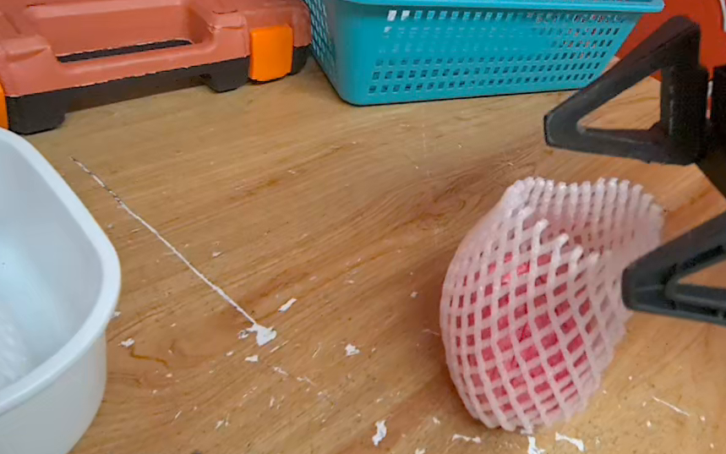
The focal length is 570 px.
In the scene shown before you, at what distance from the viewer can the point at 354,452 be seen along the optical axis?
0.266 m

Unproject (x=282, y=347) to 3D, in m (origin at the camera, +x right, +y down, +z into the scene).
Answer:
(-0.035, 0.054, 0.303)

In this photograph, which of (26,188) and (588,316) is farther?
(26,188)

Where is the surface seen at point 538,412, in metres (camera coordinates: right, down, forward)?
(0.078, 0.076, 0.246)

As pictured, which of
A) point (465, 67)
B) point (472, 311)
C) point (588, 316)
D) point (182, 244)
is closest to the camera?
point (588, 316)

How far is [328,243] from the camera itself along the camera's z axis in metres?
0.358

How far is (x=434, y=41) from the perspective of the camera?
0.438 m

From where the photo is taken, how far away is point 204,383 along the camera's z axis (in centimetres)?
28.7

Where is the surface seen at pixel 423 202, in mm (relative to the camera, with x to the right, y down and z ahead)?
(45, -17, 396)

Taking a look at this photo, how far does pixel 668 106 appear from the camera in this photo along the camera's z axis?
21.4 centimetres

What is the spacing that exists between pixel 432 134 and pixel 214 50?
169 millimetres

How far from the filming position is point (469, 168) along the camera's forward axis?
0.431 metres

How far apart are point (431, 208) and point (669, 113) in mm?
197

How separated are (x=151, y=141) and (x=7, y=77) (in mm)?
79

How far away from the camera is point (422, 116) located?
47.8 cm

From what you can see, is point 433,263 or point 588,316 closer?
point 588,316

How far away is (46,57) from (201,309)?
17.4 cm

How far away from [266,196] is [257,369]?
0.121m

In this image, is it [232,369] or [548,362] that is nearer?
[548,362]

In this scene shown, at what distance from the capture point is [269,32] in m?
0.451

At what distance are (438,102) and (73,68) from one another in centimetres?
26.4

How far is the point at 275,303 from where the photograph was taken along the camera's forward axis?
323 millimetres

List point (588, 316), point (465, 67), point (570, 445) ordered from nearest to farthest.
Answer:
point (588, 316) → point (570, 445) → point (465, 67)
